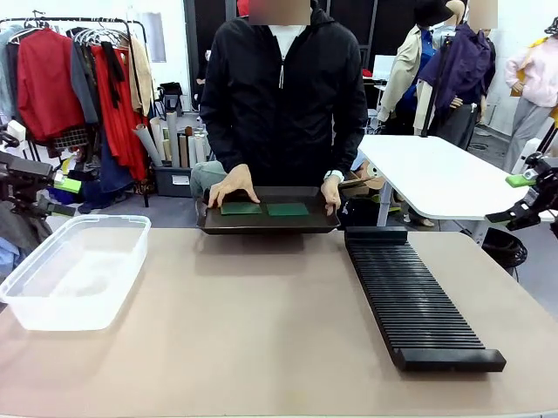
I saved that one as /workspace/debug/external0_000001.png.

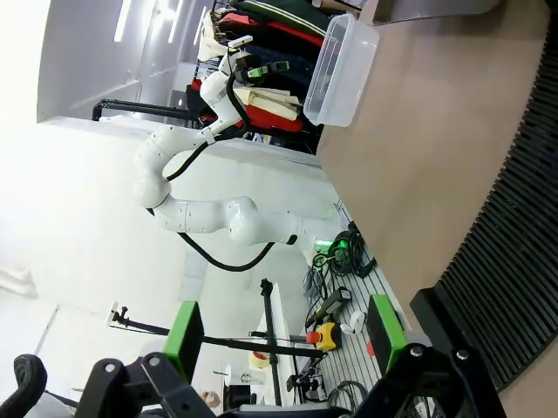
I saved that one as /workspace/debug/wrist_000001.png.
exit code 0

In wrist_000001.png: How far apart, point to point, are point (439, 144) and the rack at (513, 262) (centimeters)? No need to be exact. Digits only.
25
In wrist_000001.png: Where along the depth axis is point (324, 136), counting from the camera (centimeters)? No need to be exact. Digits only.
106
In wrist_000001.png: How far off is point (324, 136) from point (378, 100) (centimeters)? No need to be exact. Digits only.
37
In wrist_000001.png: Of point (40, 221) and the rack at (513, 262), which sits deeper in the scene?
point (40, 221)
